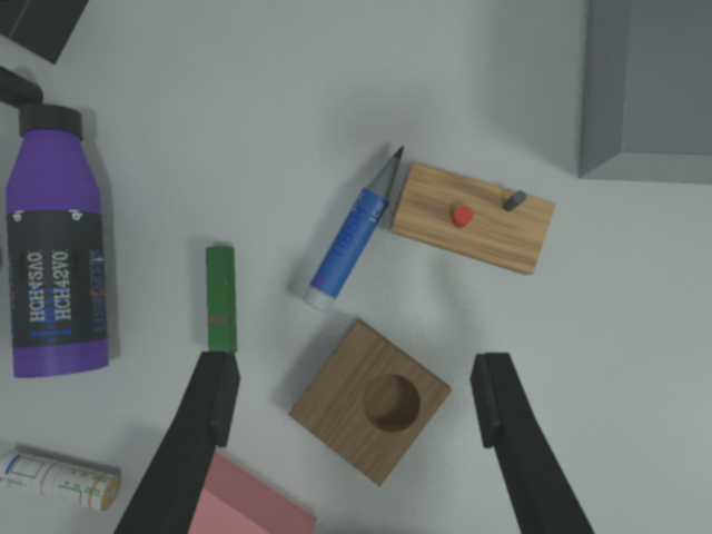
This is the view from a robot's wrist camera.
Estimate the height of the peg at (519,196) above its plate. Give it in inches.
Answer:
1.1
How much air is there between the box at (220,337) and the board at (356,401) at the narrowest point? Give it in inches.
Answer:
1.7
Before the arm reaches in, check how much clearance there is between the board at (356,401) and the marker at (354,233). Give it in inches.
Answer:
0.6
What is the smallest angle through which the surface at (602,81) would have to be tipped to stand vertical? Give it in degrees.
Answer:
0
